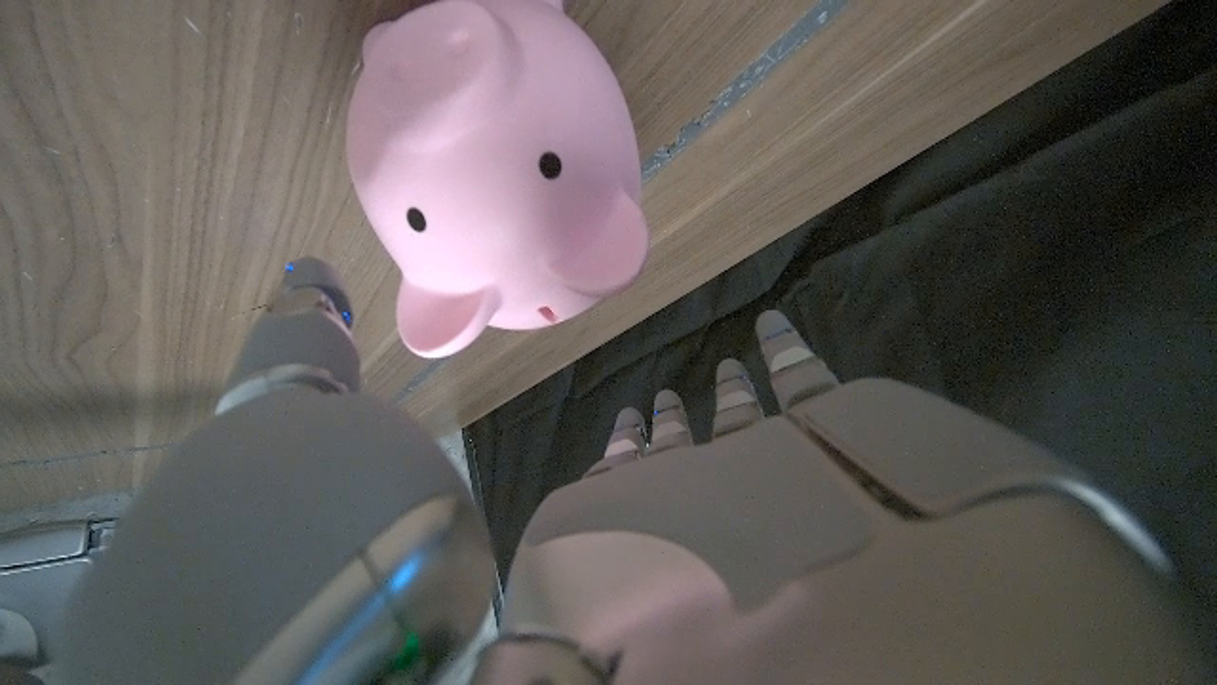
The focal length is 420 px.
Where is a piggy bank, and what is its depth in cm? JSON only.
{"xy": [491, 145], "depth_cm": 13.1}
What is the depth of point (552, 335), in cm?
57.7
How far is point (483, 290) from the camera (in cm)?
15.0
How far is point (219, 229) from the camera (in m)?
0.243
